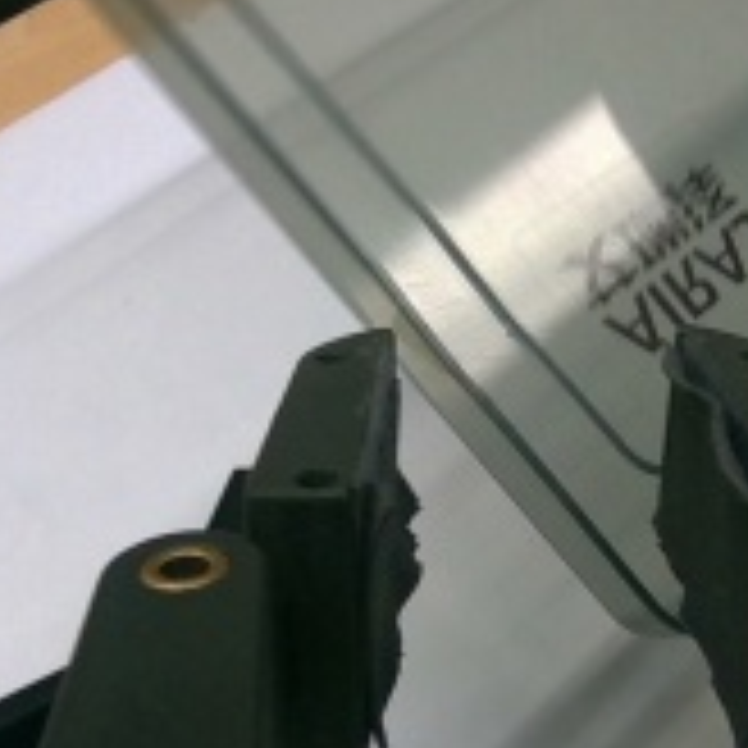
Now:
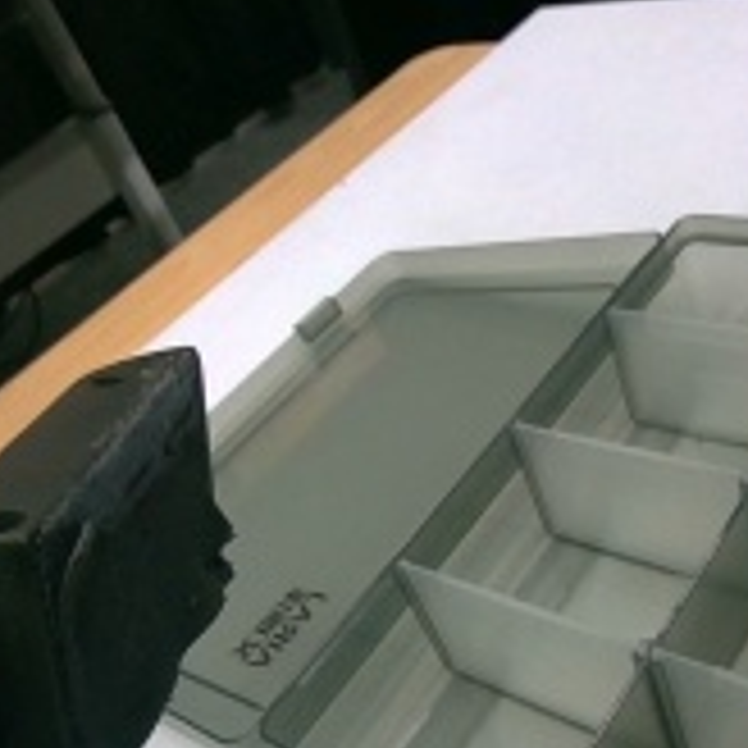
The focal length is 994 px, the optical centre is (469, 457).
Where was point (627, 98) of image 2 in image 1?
out of view
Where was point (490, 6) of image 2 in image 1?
out of view
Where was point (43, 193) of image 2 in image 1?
out of view
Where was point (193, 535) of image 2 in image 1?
on the gripper
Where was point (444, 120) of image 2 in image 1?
out of view
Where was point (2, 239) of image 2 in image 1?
out of view
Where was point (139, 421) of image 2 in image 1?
on the gripper
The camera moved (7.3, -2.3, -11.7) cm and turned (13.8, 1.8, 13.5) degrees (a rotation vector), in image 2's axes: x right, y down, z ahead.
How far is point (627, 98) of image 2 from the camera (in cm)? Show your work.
Same point in image 1: out of view, so can't triangulate
Estimated depth: about 47.4 cm
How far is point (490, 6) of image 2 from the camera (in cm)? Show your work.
Same point in image 1: out of view, so can't triangulate
Estimated depth: about 136.3 cm
